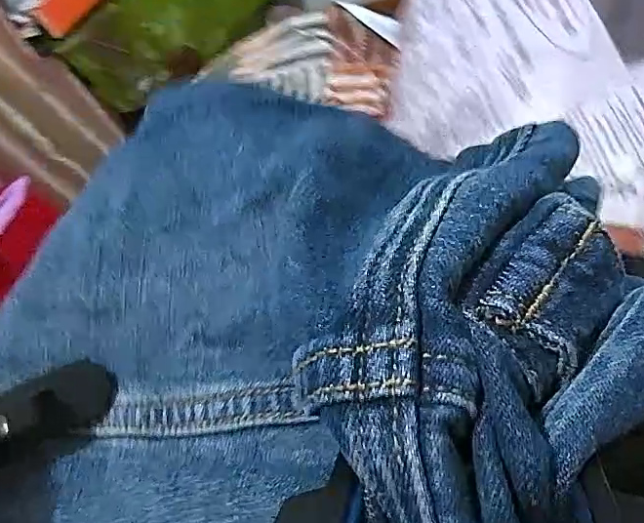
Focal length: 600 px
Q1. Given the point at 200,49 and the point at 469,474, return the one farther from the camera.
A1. point at 200,49

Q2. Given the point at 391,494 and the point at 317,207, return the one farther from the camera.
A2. point at 317,207

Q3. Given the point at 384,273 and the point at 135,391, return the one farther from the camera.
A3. point at 135,391

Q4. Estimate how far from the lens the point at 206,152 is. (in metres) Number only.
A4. 0.200

